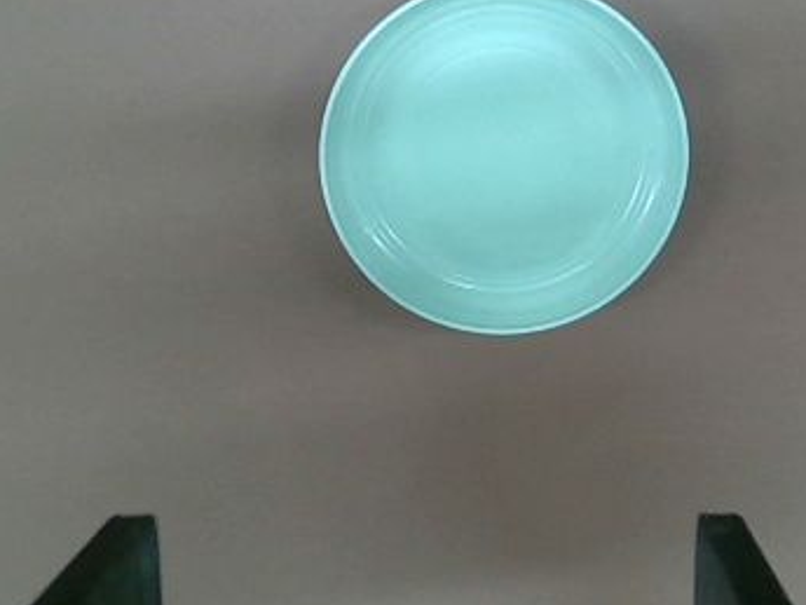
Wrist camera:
Could you estimate how far the green plate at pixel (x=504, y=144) is from the fingertips of the gripper?
a: 35.4 centimeters
b: 21.1 centimeters
Answer: a
